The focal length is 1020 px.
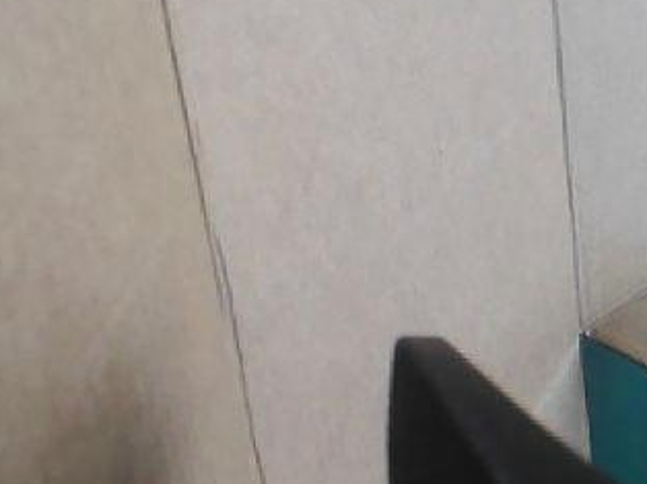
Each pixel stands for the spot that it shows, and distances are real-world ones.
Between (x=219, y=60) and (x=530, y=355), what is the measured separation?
0.481 feet

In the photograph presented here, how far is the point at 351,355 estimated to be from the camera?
0.635 ft

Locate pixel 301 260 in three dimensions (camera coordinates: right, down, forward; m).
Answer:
(-0.004, 0.003, 0.176)

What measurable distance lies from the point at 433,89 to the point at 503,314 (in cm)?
6.7

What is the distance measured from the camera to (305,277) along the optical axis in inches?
6.98

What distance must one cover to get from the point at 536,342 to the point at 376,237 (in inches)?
3.51

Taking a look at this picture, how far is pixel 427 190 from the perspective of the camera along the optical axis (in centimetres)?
21.2

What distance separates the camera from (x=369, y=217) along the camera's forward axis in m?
0.194

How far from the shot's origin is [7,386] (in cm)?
11.2

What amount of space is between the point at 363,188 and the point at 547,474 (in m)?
0.105

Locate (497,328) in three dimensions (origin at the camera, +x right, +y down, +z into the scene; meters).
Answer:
(0.040, 0.020, 0.249)

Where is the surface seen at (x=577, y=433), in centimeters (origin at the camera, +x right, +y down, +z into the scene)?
(6.9, 5.2, 30.3)

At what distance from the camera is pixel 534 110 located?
0.828 ft

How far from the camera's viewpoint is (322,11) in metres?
0.172

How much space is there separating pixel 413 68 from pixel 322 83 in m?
0.032

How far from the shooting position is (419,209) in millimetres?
210

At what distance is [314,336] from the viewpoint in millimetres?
182
